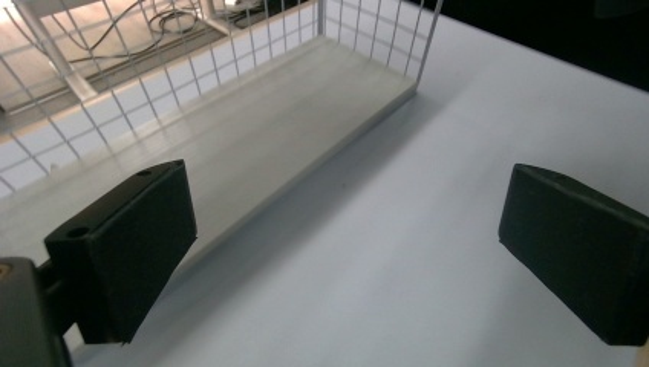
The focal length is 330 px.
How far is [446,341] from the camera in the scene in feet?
0.72

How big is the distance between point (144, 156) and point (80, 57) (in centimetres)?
161.7

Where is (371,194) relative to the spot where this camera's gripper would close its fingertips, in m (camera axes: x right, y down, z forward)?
(0.031, 0.008, 0.181)

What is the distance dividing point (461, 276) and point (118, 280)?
0.781 ft

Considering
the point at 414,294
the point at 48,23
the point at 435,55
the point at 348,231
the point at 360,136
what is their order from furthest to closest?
the point at 48,23 → the point at 435,55 → the point at 360,136 → the point at 348,231 → the point at 414,294

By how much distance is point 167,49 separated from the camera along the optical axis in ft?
5.26

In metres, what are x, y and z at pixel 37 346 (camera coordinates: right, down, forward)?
(-0.037, 0.021, 0.042)

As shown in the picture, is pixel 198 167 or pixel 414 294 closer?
pixel 414 294

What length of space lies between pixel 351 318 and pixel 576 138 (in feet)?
1.02

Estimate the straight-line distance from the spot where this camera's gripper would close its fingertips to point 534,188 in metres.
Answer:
0.05

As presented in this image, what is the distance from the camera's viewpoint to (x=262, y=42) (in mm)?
425

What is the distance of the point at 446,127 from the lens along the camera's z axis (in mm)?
352

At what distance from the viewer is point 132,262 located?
0.223 feet

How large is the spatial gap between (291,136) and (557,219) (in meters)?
0.26

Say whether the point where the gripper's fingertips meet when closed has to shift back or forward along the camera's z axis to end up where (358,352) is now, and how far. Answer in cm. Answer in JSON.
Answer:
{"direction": "forward", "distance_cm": 10.1}

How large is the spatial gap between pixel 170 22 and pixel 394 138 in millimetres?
1838

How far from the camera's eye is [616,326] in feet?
0.21

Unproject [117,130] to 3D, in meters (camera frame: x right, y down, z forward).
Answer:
(-0.199, -0.051, 0.317)

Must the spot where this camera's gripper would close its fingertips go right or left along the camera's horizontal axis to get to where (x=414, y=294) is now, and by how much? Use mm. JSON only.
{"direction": "right", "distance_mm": 54}

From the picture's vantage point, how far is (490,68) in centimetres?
42.8

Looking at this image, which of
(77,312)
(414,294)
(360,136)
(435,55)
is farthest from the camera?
(435,55)

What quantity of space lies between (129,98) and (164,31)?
161.9 cm

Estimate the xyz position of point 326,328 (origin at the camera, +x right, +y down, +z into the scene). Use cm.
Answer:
(0.1, 9.6, 22.1)

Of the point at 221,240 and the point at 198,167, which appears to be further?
the point at 198,167

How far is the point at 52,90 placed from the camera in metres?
1.36

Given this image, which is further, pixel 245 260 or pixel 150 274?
pixel 245 260

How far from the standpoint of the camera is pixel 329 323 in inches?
8.80
